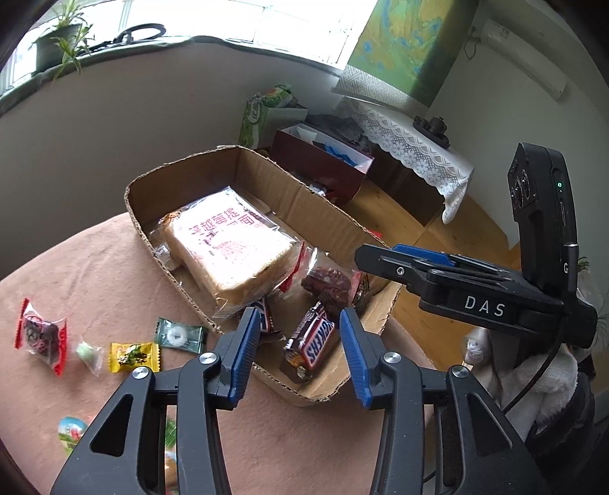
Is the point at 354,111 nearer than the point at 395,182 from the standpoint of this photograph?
Yes

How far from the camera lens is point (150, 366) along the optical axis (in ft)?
0.479

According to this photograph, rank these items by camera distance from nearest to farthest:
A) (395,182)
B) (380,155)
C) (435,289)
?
1. (435,289)
2. (380,155)
3. (395,182)

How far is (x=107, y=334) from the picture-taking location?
14.8cm

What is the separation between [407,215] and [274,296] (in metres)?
0.929

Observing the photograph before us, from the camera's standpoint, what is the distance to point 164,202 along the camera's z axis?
23.7cm

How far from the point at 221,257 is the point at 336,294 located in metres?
0.107

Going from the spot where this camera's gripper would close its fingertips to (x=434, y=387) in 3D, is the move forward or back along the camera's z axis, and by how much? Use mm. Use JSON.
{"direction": "back", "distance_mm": 71}

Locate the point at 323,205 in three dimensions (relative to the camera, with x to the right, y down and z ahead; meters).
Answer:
(0.026, -0.052, 0.254)

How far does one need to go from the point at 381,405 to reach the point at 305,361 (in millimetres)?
112

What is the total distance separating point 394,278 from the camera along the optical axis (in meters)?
0.136

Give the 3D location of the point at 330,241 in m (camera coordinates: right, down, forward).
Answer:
(0.036, -0.013, 0.268)

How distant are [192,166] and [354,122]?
90.3 centimetres

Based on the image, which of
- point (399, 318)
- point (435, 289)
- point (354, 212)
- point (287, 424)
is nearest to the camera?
point (435, 289)

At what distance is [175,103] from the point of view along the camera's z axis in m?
0.499

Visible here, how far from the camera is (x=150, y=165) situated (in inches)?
23.08

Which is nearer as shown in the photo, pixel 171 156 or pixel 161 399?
pixel 161 399

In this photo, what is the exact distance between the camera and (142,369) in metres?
0.068

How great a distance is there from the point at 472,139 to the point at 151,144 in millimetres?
2313

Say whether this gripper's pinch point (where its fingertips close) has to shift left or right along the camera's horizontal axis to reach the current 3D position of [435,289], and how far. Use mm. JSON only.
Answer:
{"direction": "right", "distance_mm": 62}

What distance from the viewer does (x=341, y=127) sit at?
2.917 ft

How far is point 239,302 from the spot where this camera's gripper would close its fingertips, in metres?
0.055

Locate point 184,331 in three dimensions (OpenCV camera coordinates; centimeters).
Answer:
(-9.9, 6.8, 17.7)

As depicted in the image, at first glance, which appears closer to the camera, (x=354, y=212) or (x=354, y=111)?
(x=354, y=212)

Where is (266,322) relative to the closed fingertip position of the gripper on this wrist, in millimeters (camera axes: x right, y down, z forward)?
(-27, 21, 51)

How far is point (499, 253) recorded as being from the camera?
1.212 meters

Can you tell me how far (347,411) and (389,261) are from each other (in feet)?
0.470
